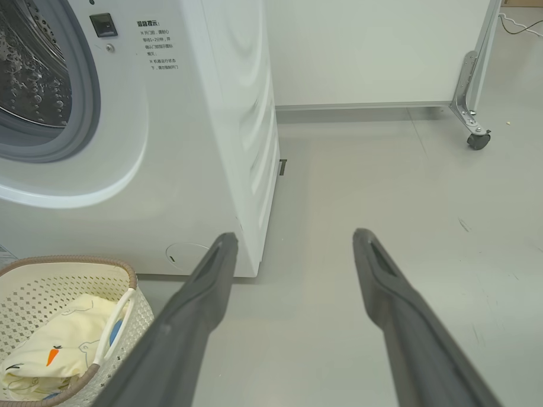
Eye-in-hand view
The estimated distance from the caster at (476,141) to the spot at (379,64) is 14 inches.
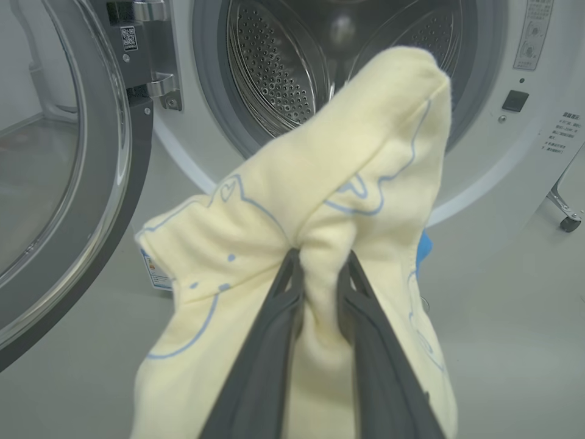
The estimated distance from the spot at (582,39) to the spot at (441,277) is 13 inches.
